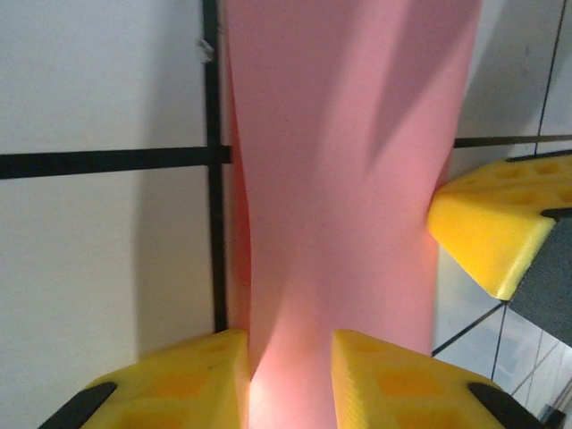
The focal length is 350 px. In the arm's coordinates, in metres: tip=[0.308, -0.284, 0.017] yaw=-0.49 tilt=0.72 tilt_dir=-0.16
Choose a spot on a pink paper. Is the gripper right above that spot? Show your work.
Pink paper: pixel (340, 197)
Going straight down, the gripper lands at: (271, 332)
Error right in the picture ≈ 0.025 m
Error up in the picture ≈ 0.036 m
Picture right, in the arm's axes = (cos(yaw), sin(yaw)) = (cos(-0.49), sin(-0.49)) = (0.882, -0.471)
Picture up, in the arm's axes = (-sin(yaw), cos(yaw)) = (0.471, 0.882)
Move = error right · picture right + error up · picture up = 0.025 · (0.882, -0.471) + 0.036 · (0.471, 0.882) = (0.039, 0.020) m
Target = tip + move = (0.308, -0.284) + (0.039, 0.020) = (0.347, -0.264) m
Length of the move = √(0.039² + 0.020²) = 0.044 m
Lined up (within 0.02 m)? 0.044 ≥ 0.02, so no
